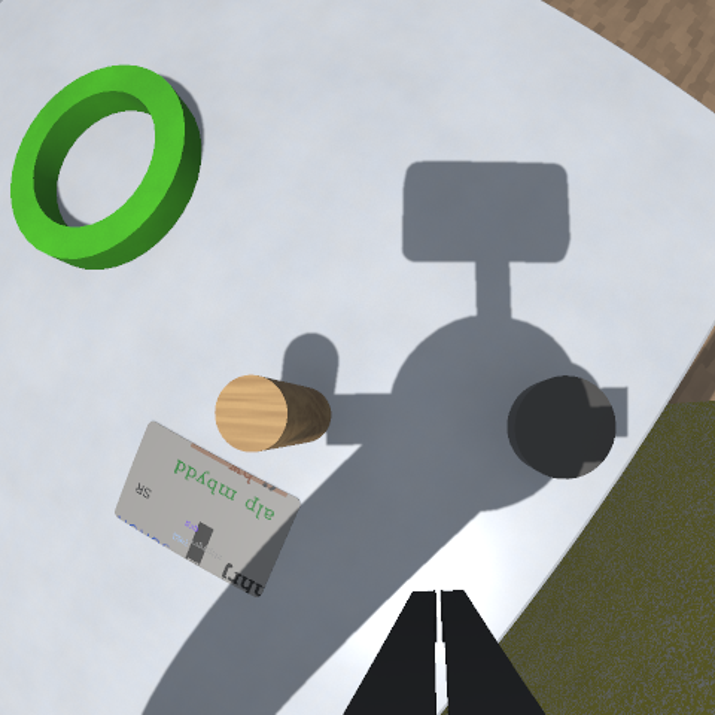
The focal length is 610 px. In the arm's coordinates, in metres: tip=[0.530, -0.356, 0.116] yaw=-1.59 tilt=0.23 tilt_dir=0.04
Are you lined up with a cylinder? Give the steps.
Cylinder: at (562, 426)
Where the gripper would land: (439, 513)
Error right in the picture ≈ 0.051 m
Error up in the picture ≈ 0.039 m
Picture right, in the arm's axes = (cos(yaw), sin(yaw)) = (cos(-1.59), sin(-1.59)) = (-0.019, -1.000)
Picture up, in the arm's axes = (-sin(yaw), cos(yaw)) = (1.000, -0.019)
Move = error right × picture right + error up × picture up = 0.051 × (-0.019, -1.000) + 0.039 × (1.000, -0.019) = (0.038, -0.052) m
Target = tip + move = (0.530, -0.356) + (0.038, -0.052) = (0.568, -0.408) m
Distance to move = √(0.038² + (-0.052)²) = 0.064 m
Lined up (within 0.02 m)? 0.064 ≥ 0.02, so no
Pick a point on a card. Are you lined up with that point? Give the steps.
Card: at (206, 510)
Where the gripper would land: (439, 513)
Error right in the picture ≈ -0.111 m
Error up in the picture ≈ 0.001 m
Picture right, in the arm's axes = (cos(yaw), sin(yaw)) = (cos(-1.59), sin(-1.59)) = (-0.019, -1.000)
Picture up, in the arm's axes = (-sin(yaw), cos(yaw)) = (1.000, -0.019)
Move = error right × picture right + error up × picture up = -0.111 × (-0.019, -1.000) + 0.001 × (1.000, -0.019) = (0.003, 0.111) m
Target = tip + move = (0.530, -0.356) + (0.003, 0.111) = (0.533, -0.245) m
Distance to move = √(0.003² + 0.111²) = 0.111 m
Lined up (within 0.02 m)? 0.111 ≥ 0.02, so no
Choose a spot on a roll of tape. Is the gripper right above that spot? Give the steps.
Roll of tape: at (149, 200)
Where the gripper would land: (439, 513)
Error right in the picture ≈ -0.135 m
Error up in the picture ≈ 0.146 m
Picture right, in the arm's axes = (cos(yaw), sin(yaw)) = (cos(-1.59), sin(-1.59)) = (-0.019, -1.000)
Picture up, in the arm's axes = (-sin(yaw), cos(yaw)) = (1.000, -0.019)
Move = error right × picture right + error up × picture up = -0.135 × (-0.019, -1.000) + 0.146 × (1.000, -0.019) = (0.149, 0.132) m
Target = tip + move = (0.530, -0.356) + (0.149, 0.132) = (0.679, -0.224) m
Distance to move = √(0.149² + 0.132²) = 0.199 m
Lined up (within 0.02 m)? 0.199 ≥ 0.02, so no
